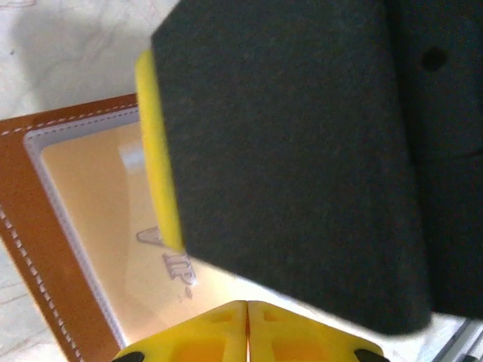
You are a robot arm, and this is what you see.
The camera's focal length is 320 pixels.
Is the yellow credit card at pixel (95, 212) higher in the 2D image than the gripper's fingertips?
Yes
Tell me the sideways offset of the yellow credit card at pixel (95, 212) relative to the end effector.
Left: 2 inches
